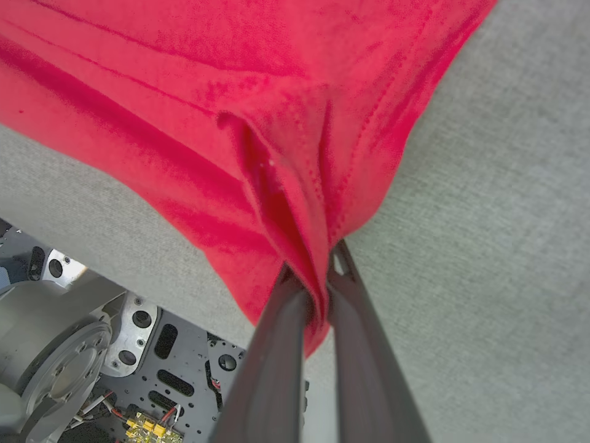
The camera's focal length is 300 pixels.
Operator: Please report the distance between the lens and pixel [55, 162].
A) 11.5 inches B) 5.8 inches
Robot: B
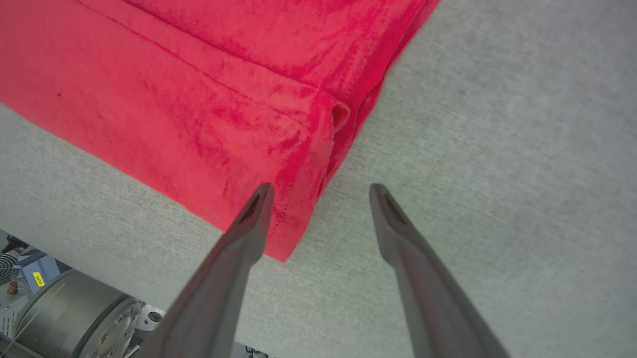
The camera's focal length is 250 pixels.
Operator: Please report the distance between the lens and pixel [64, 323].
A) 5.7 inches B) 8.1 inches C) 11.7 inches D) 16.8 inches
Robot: C
